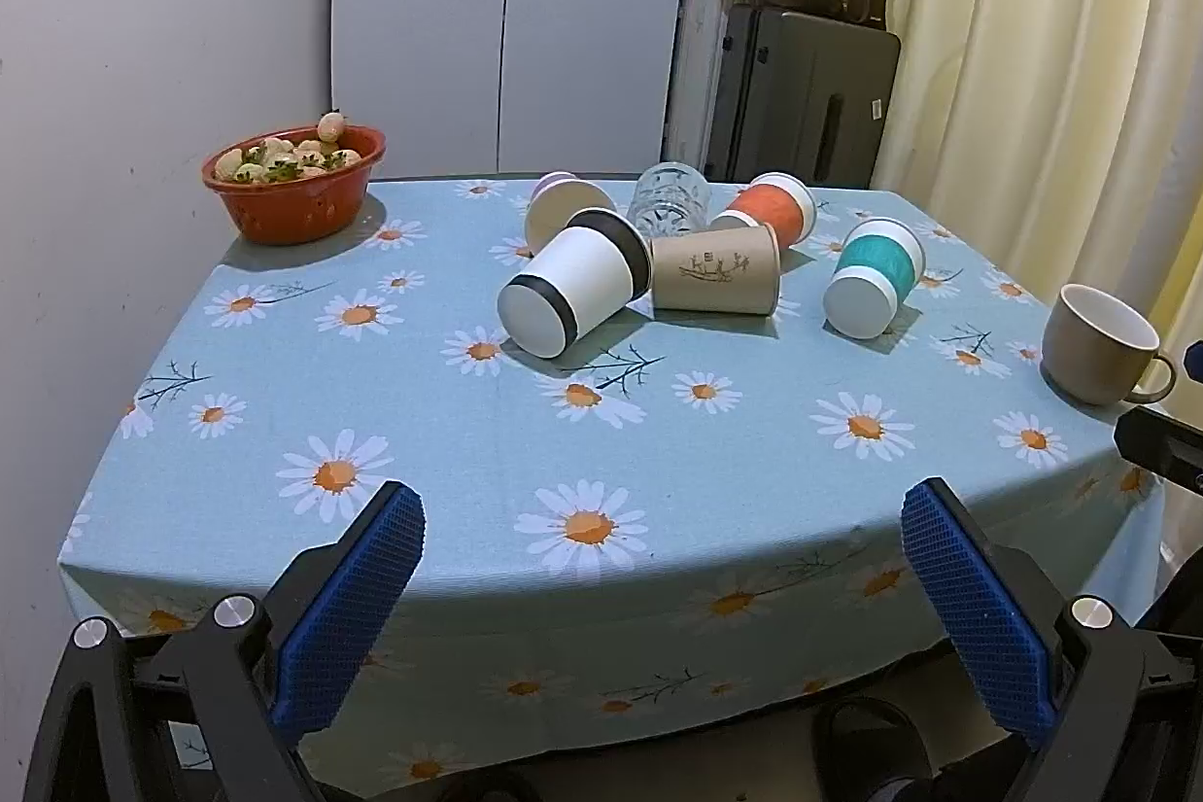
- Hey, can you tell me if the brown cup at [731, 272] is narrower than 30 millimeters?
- no
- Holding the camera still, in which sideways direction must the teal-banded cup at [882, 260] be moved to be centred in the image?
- left
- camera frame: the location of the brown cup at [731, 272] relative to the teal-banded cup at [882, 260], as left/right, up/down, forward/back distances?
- left 119 millimeters, then down 13 millimeters, then back 19 millimeters
